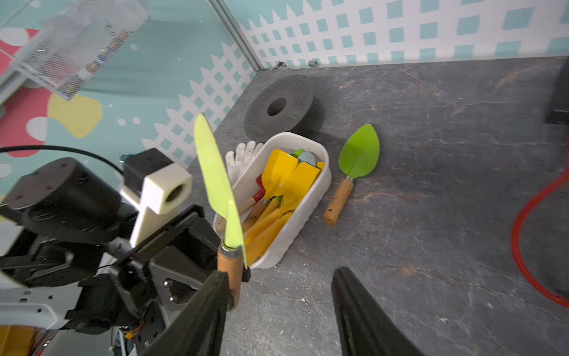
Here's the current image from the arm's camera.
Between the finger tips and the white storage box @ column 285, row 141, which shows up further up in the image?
the white storage box @ column 285, row 141
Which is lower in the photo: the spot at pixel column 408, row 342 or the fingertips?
the spot at pixel column 408, row 342
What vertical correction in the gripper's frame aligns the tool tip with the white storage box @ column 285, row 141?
2.0 inches down
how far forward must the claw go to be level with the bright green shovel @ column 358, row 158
~11.4 inches
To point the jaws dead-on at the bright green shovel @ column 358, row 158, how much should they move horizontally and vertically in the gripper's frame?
5.8 inches right, 2.4 inches down
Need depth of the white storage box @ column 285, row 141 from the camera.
~17.1 inches
